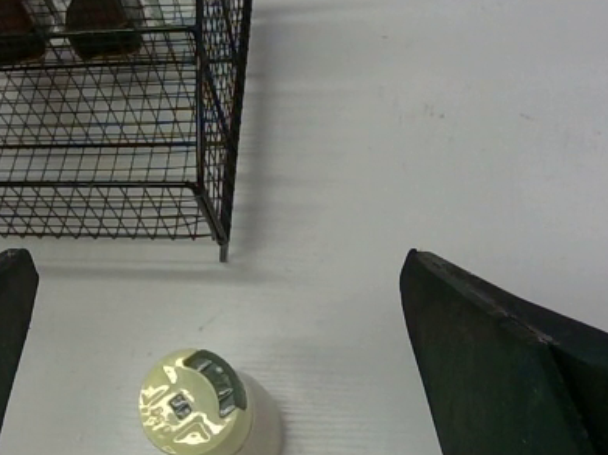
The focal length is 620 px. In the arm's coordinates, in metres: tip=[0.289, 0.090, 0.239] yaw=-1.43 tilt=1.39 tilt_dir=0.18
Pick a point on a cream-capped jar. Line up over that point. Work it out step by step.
Cream-capped jar: pixel (204, 412)
Spot straight below the gripper: (297, 420)
Gap right in the image ~ -0.032 m
Gap up in the image ~ -0.012 m
Image right, in the arm's axes = (cos(yaw), sin(yaw)) = (cos(-1.43), sin(-1.43)) = (0.140, -0.990)
Image up, in the arm's axes = (-sin(yaw), cos(yaw)) = (0.990, 0.140)
Move = gap right * image right + gap up * image up = -0.032 * (0.140, -0.990) + (-0.012) * (0.990, 0.140) = (-0.016, 0.030) m
New position = tip + move = (0.289, 0.090) + (-0.016, 0.030) = (0.273, 0.120) m
Length of the move = sqrt((-0.016)**2 + 0.030**2) = 0.034 m
Lined up before moving (within 0.02 m)? 0.034 >= 0.02, so no
